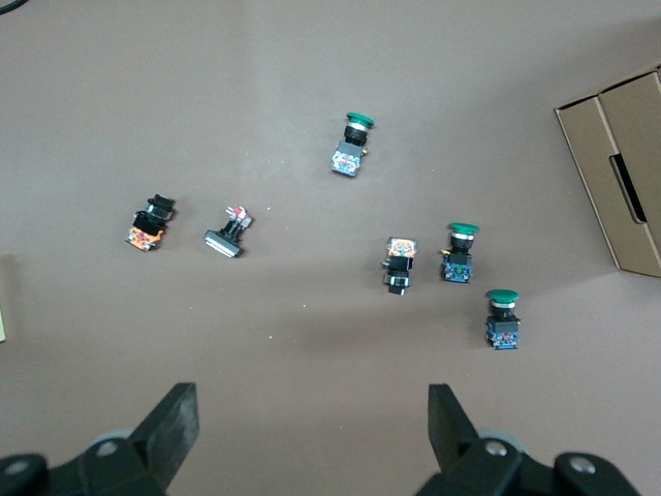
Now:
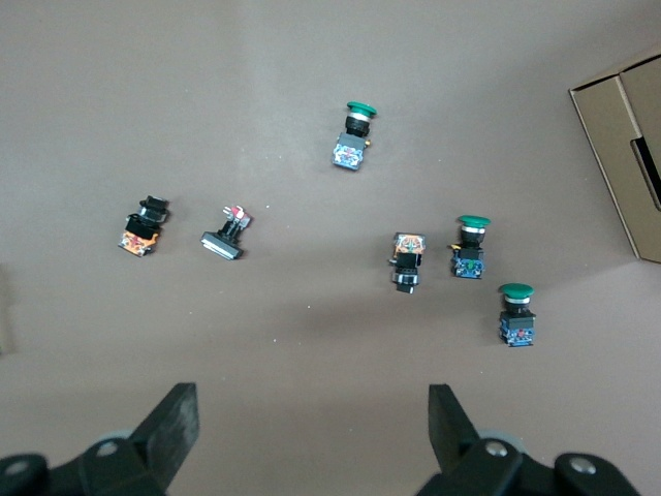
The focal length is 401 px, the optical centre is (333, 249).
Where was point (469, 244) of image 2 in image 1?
[458, 250]
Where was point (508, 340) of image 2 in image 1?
[494, 343]
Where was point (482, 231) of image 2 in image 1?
[471, 238]
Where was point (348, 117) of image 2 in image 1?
[347, 126]
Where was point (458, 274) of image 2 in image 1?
[447, 278]
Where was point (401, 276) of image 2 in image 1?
[393, 278]
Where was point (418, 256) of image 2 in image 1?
[410, 260]
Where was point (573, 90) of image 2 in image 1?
[558, 109]
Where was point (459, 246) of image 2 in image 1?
[448, 251]
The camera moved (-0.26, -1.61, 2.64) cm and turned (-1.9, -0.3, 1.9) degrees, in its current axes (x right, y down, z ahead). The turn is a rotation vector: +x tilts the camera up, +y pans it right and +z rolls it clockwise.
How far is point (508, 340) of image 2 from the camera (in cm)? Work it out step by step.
Same point in image 1: (494, 343)
Lens distortion: small
Without the rotation = (494, 343) rotated by (1.9, 0.3, -1.9) degrees = (498, 324)
Shift in y = 324 - 340 = -16 px
Pixels from centre = 324 - 249 = 75 px
Depth = (focal length × move down - pixels from centre × move ahead) / shift = (401 × (-1.61) - 75 × 2.64) / (-16) = (-645.61 - 198) / (-16) = -843.61 / (-16) = 52.7 cm
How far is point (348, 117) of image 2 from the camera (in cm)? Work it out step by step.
Same point in image 1: (347, 126)
Lens distortion: small
Without the rotation = (347, 126) rotated by (1.9, 0.3, -1.9) degrees = (345, 111)
Shift in y = 111 - 117 = -6 px, too small to triangulate
Estimated depth ≈ 48.5 cm
